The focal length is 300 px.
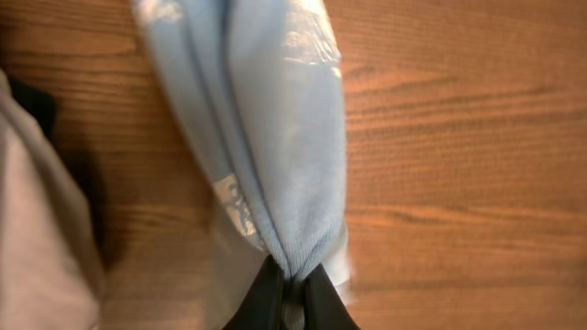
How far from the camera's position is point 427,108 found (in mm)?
264

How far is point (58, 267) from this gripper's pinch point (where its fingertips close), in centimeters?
13.7

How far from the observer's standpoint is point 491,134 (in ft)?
0.916

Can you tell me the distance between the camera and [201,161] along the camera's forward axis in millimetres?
231

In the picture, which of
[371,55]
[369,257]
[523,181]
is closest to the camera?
[371,55]

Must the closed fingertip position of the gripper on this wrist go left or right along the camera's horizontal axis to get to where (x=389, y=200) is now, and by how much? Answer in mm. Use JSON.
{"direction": "right", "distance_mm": 86}

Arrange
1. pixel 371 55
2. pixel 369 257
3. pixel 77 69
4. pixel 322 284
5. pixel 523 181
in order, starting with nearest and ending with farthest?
1. pixel 322 284
2. pixel 77 69
3. pixel 371 55
4. pixel 369 257
5. pixel 523 181

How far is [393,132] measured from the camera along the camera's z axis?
10.23 inches

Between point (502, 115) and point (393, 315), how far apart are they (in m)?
0.215

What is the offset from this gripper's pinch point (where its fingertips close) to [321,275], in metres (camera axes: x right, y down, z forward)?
(0.008, -0.005, -0.018)

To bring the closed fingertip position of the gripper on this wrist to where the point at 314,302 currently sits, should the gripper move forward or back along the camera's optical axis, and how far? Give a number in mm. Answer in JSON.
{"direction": "back", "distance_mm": 30}

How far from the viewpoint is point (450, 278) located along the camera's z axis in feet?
0.947

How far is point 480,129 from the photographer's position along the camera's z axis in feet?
0.906

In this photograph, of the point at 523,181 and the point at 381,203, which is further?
the point at 523,181

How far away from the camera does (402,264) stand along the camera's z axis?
27.6 cm

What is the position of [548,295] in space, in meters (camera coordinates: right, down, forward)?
(0.271, 0.139, 0.315)

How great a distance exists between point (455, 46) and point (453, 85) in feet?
0.112

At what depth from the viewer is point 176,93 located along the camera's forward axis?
0.722ft

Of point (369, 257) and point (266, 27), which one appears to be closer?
point (266, 27)

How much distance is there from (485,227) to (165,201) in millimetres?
295

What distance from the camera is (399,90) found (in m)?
0.256

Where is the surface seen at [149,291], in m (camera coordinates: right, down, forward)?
(-0.115, 0.099, 0.235)

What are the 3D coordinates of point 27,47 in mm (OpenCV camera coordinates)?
(-182, -81, 201)

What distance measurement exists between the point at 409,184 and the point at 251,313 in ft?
0.780

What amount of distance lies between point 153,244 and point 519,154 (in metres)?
0.342

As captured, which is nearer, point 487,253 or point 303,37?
point 303,37

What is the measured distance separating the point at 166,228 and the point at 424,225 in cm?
22.5
